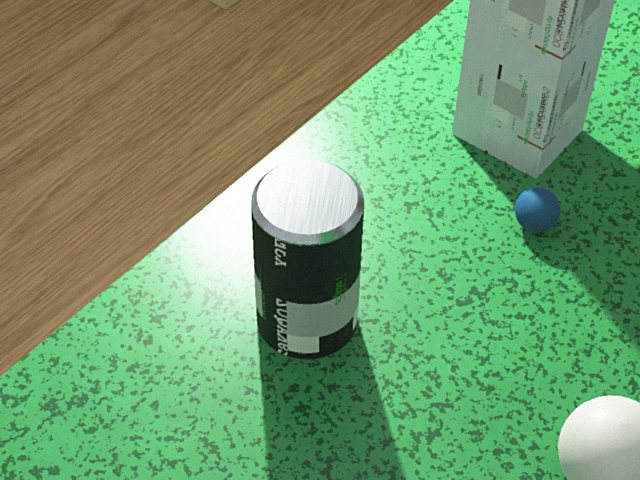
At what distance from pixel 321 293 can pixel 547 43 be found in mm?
229

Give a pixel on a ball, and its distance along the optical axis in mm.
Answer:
[537,209], 808 mm

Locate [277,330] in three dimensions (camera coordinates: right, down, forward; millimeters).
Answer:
(-26, 56, 740)

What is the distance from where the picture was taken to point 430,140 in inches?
34.98

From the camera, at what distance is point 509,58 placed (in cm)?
80.6

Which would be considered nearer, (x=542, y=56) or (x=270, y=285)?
(x=270, y=285)

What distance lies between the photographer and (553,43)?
2.534 ft

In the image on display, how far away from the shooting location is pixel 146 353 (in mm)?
762

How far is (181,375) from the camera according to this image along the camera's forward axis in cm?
75.1

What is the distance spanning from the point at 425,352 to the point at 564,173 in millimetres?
194

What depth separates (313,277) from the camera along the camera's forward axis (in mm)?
691

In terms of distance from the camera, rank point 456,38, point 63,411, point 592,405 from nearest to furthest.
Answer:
point 592,405
point 63,411
point 456,38

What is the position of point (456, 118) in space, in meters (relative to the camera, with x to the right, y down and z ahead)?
(0.101, -0.090, 0.878)

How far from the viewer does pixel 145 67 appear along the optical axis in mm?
2173

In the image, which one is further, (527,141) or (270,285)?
(527,141)

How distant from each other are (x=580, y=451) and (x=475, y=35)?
301 millimetres

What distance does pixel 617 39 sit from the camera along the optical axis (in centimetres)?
96.5

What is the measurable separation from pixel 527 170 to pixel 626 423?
255mm
